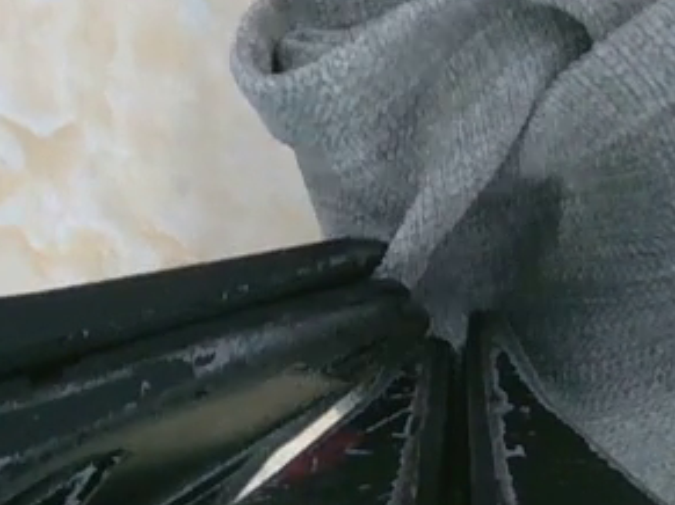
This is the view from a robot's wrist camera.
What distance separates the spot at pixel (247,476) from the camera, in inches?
approx. 4.9 inches
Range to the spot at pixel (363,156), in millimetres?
approx. 121 millimetres
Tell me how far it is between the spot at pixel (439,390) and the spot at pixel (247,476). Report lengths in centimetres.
approx. 2.9 centimetres
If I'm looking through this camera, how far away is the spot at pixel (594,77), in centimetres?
approx. 11.0 centimetres
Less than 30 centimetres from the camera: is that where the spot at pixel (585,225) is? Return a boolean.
true
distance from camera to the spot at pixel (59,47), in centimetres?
approx. 21.6 centimetres
